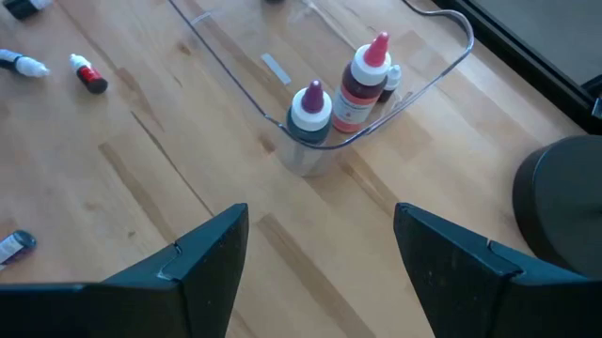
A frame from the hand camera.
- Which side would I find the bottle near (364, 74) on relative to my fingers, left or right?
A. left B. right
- B. right
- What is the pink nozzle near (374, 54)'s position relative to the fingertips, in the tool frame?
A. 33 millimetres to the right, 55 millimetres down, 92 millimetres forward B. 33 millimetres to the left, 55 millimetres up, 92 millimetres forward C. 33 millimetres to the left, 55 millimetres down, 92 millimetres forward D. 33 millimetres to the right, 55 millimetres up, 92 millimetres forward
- D. 33 millimetres to the right, 55 millimetres up, 92 millimetres forward
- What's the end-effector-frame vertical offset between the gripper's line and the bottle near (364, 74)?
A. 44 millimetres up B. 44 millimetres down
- A. 44 millimetres up
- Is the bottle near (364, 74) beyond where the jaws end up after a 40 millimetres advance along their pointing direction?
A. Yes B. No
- A. Yes
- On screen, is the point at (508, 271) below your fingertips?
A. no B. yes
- B. yes
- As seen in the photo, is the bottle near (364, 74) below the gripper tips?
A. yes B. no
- B. no
